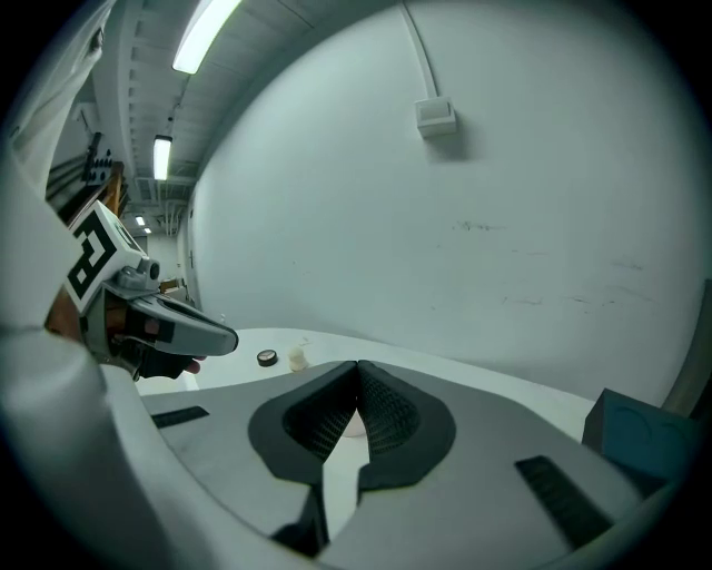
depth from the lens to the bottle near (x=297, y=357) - 13.6 in
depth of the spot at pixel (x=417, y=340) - 16.3 in
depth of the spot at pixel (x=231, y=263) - 41.0 in
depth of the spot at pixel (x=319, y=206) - 20.5 in
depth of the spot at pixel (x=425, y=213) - 14.1 in
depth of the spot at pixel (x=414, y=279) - 15.6 in
